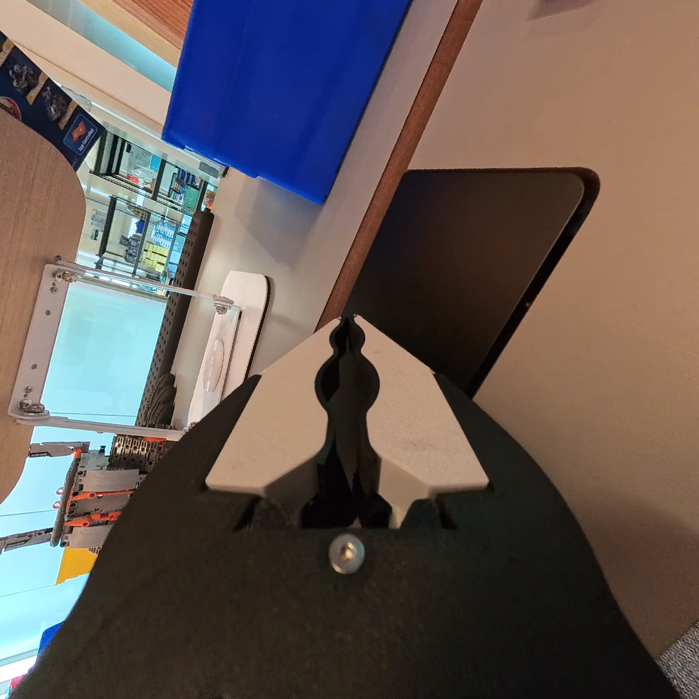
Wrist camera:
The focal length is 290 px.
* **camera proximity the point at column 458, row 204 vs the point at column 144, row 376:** point at column 458, row 204
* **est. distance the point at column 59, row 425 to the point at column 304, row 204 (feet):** 1.0
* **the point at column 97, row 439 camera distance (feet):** 7.6
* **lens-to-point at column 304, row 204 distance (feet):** 0.8
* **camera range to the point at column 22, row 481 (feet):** 7.0
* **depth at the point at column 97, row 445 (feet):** 7.5
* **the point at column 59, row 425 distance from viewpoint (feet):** 0.9
